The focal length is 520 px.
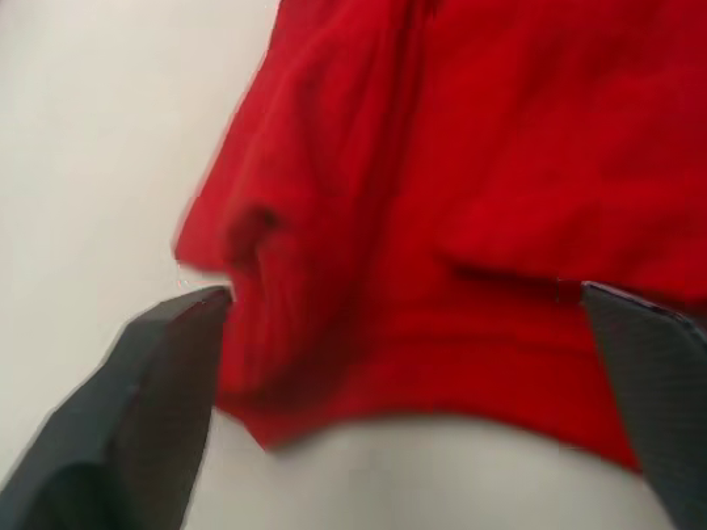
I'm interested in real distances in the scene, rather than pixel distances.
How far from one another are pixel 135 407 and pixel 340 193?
0.281 ft

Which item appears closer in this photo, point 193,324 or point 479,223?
point 193,324

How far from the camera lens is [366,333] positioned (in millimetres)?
126

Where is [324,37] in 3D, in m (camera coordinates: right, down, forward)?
(-0.009, -0.072, 0.161)

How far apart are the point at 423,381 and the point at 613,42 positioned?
10.1cm

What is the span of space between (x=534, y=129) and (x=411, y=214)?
3.9 centimetres

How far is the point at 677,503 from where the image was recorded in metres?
0.07

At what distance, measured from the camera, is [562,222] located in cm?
11.3

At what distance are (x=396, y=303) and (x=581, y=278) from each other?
0.04m

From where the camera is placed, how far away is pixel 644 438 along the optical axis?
8.0cm

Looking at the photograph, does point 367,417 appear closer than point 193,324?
No

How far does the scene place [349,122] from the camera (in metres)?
0.15

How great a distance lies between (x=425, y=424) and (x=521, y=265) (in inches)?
1.70

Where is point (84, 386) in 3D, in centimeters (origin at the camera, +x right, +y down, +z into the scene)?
(-3.5, 1.6, 6.6)

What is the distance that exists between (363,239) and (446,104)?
0.168 feet

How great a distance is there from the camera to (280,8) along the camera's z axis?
220mm

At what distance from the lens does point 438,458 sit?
0.12m

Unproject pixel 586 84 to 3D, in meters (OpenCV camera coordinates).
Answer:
(0.061, -0.047, 0.133)

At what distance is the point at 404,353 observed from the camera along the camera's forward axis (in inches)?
4.73

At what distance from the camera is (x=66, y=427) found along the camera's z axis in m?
0.06
